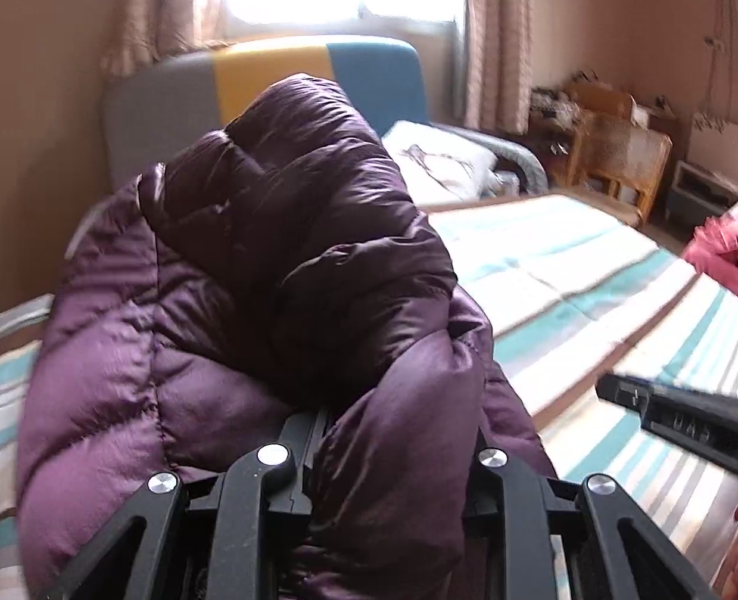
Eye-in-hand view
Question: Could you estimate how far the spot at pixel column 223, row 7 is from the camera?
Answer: 955 millimeters

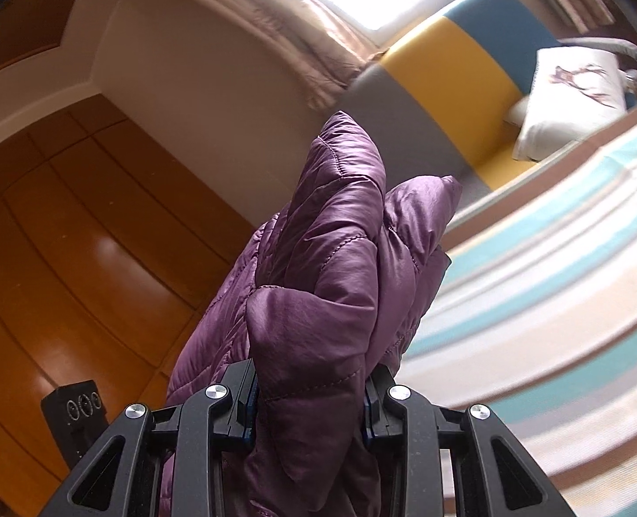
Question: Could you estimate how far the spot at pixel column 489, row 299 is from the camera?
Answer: 220 millimeters

